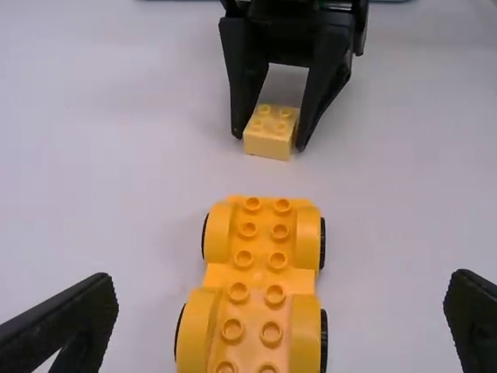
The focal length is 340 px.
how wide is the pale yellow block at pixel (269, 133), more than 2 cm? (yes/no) yes
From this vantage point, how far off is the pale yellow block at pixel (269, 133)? 23.0 cm
